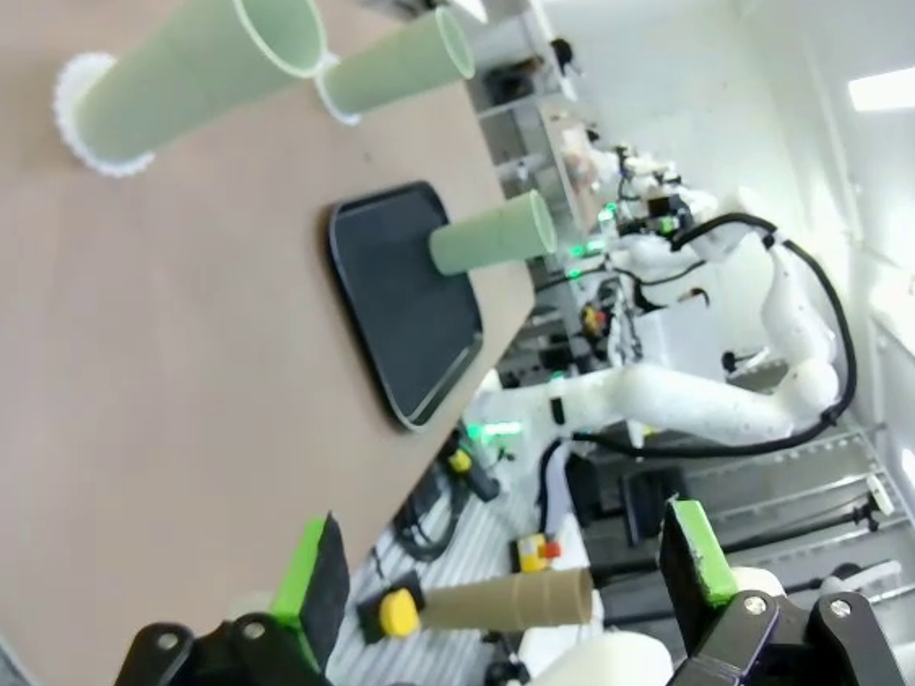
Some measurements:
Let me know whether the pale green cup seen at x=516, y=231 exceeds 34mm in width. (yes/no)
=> yes
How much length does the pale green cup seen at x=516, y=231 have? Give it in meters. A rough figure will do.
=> Best guess, 0.17m.
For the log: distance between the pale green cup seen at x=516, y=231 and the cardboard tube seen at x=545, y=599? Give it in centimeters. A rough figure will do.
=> I get 51cm.
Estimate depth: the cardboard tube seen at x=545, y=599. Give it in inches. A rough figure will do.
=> Somewhere near 30in.
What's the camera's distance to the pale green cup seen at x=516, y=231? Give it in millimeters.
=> I'd say 763mm.
